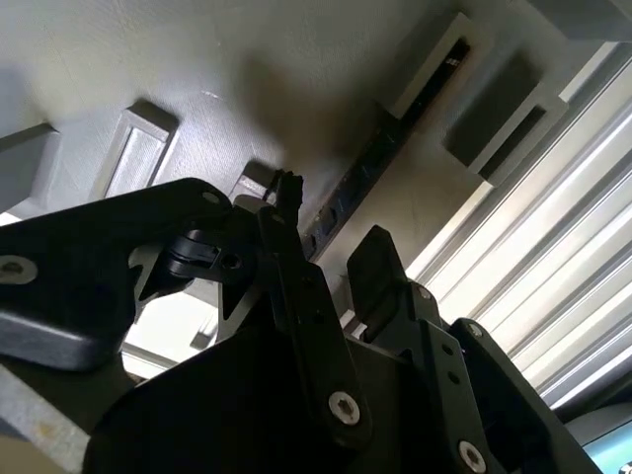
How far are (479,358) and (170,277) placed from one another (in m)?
0.081

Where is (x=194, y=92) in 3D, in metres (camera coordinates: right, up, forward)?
(-0.045, 0.053, 0.143)

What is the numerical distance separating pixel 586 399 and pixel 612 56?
0.209 m

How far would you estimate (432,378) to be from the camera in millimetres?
79

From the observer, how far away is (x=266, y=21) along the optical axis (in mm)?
133

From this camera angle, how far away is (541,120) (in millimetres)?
132

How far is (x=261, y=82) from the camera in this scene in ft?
0.469

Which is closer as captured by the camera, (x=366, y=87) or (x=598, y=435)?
(x=366, y=87)

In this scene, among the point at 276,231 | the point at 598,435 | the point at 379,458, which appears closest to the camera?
the point at 379,458

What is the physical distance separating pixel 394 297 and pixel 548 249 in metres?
0.119

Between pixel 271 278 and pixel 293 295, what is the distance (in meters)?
0.010

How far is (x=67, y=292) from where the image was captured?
2.50 inches

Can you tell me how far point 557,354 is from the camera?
229 millimetres

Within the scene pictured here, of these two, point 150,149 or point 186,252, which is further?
point 150,149

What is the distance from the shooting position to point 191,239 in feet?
0.309

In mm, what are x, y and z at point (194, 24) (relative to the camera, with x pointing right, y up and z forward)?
(-42, 73, 133)

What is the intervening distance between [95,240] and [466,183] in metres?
0.142

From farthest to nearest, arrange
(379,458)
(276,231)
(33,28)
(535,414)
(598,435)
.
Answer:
(598,435), (33,28), (276,231), (535,414), (379,458)

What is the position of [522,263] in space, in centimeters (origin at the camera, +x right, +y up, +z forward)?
(10.5, -1.4, 19.6)

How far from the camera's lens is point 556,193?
17.8cm

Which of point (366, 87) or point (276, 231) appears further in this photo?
point (366, 87)

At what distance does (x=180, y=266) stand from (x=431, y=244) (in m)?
0.128

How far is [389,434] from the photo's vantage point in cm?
6.9
